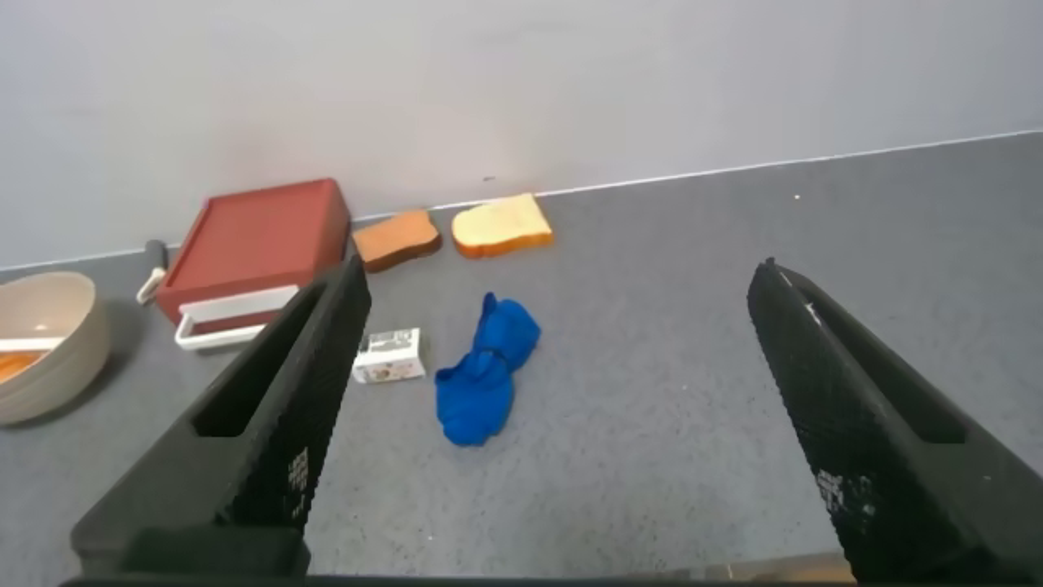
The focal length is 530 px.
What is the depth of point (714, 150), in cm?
80.2
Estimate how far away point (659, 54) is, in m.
0.700
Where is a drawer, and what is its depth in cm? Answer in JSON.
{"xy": [261, 245], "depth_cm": 68.7}
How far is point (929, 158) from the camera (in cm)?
79.0
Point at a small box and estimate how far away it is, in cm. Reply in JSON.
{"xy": [387, 356], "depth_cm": 57.0}
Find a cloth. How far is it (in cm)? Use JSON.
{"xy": [484, 369], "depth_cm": 52.6}
